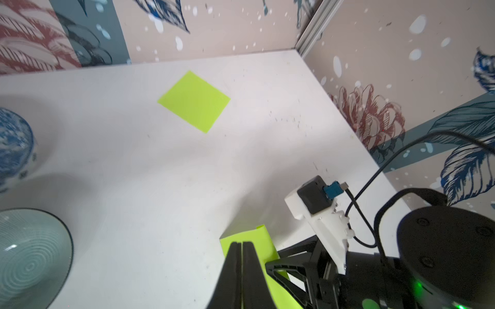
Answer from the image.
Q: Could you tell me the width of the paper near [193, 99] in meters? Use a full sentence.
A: A gripper closing on the paper near [193, 99] needs an opening of about 0.118 m.
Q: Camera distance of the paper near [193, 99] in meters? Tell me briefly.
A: The camera depth at the paper near [193, 99] is 0.390 m.
